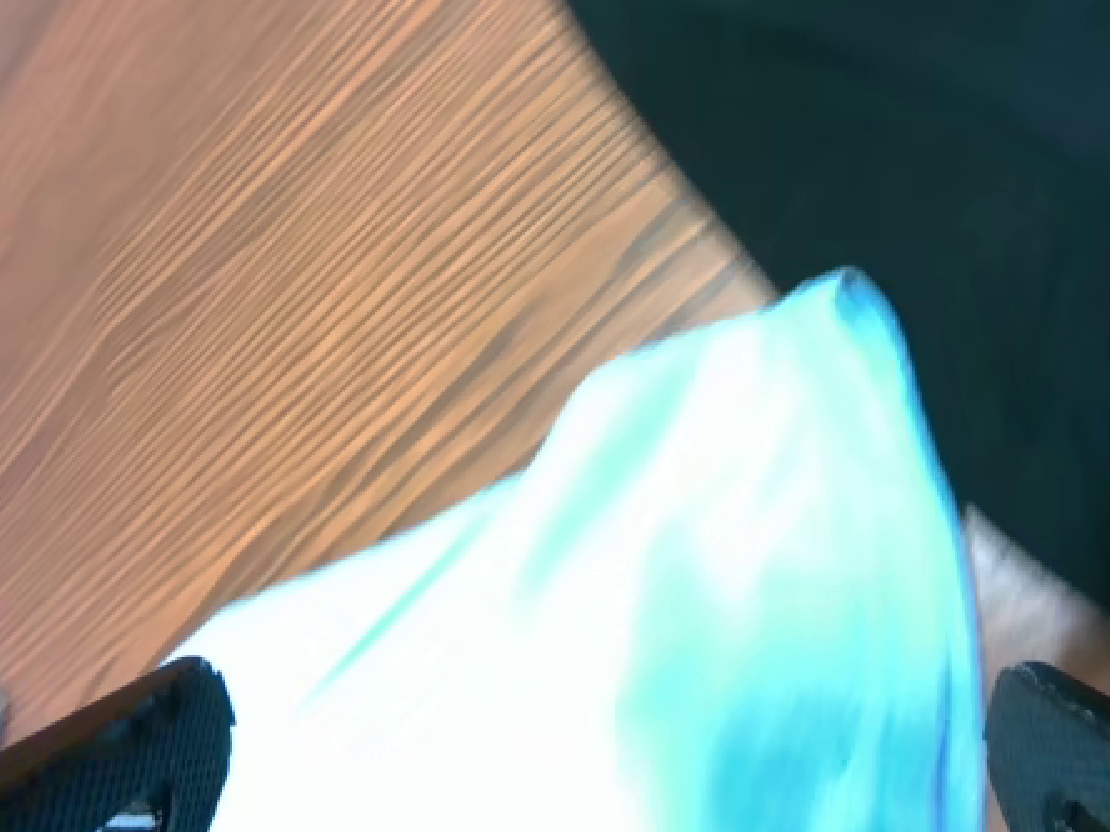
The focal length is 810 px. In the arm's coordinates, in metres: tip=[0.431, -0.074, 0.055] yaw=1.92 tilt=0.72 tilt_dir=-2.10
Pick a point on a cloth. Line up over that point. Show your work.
Cloth: pixel (641, 668)
Where the gripper would land: (780, 624)
Error right in the picture ≈ -0.030 m
Error up in the picture ≈ -0.012 m
Picture right, in the arm's axes = (cos(yaw), sin(yaw)) = (cos(1.92), sin(1.92)) = (-0.342, 0.940)
Picture up, in the arm's axes = (-sin(yaw), cos(yaw)) = (-0.940, -0.342)
Move = error right × picture right + error up × picture up = -0.030 × (-0.342, 0.940) + (-0.012) × (-0.940, -0.342) = (0.022, -0.024) m
New position = tip + move = (0.431, -0.074) + (0.022, -0.024) = (0.453, -0.098) m
Length of the move = √(0.022² + (-0.024)²) = 0.033 m
Lined up before moving (within 0.02 m)? 0.033 ≥ 0.02, so no
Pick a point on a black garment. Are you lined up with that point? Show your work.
Black garment: pixel (1091, 143)
Where the gripper would land: (780, 624)
Error right in the picture ≈ 0.054 m
Error up in the picture ≈ 0.079 m
Picture right, in the arm's axes = (cos(yaw), sin(yaw)) = (cos(1.92), sin(1.92)) = (-0.342, 0.940)
Picture up, in the arm's axes = (-sin(yaw), cos(yaw)) = (-0.940, -0.342)
Move = error right × picture right + error up × picture up = 0.054 × (-0.342, 0.940) + 0.079 × (-0.940, -0.342) = (-0.093, 0.024) m
New position = tip + move = (0.431, -0.074) + (-0.093, 0.024) = (0.338, -0.050) m
Length of the move = √((-0.093)² + 0.024²) = 0.096 m
Lined up (within 0.02 m)? 0.096 ≥ 0.02, so no
